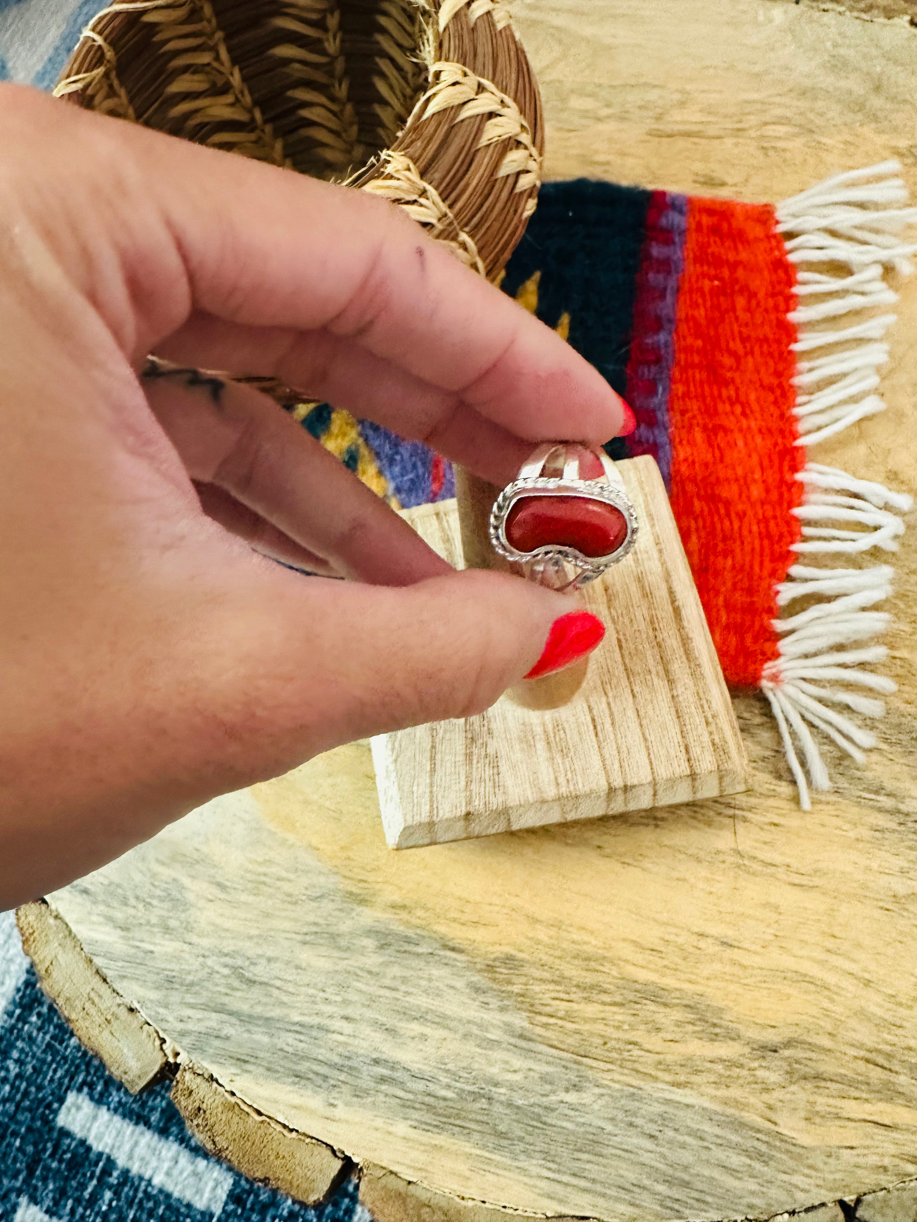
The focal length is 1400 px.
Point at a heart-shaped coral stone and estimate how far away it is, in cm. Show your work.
Position in the image: (565, 524)
Edge pixels: (506, 521), (626, 529)
Apparent span = √((626 - 506)² + (529 - 521)²) = 120 px
True span ≈ 1.9 cm
Distance = focal length × true span / apparent span = 1400 × 1.9 / 120 = 22.2 cm
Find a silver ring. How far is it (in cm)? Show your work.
Position in the image: (566, 484)
Edge pixels: (537, 582), (591, 449)
Apparent span = √((591 - 537)² + (582 - 449)²) = 144 px
True span ≈ 2.3 cm
Distance = focal length × true span / apparent span = 1400 × 2.3 / 144 = 22.4 cm
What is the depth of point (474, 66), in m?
0.260
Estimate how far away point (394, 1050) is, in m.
0.259
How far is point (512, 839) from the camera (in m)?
0.271
